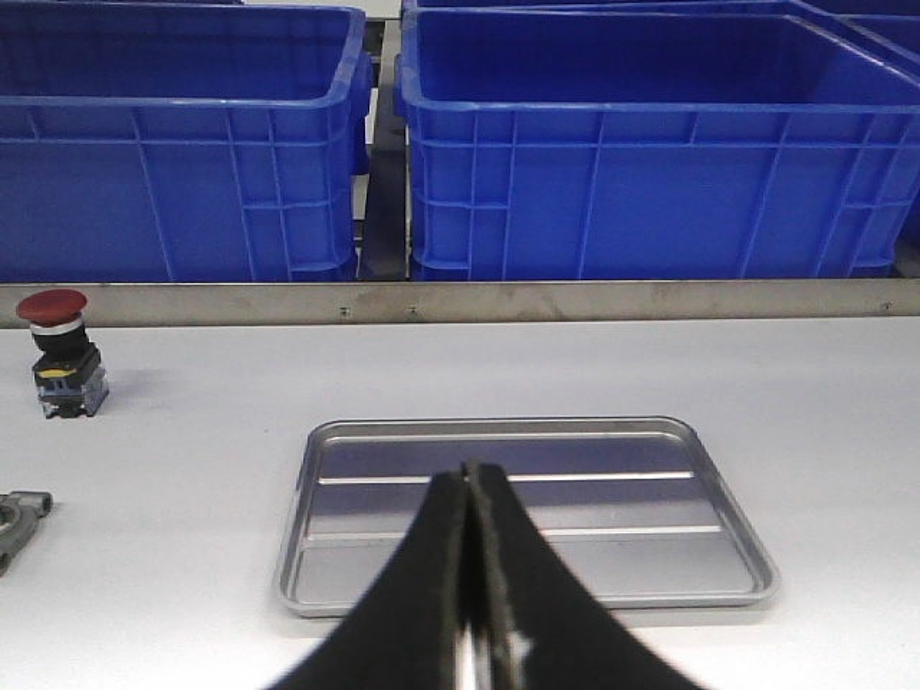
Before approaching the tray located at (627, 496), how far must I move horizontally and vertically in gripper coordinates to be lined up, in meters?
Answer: Shift 0.091 m right and 0.155 m down.
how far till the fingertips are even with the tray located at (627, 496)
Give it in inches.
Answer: About 9.4 in.
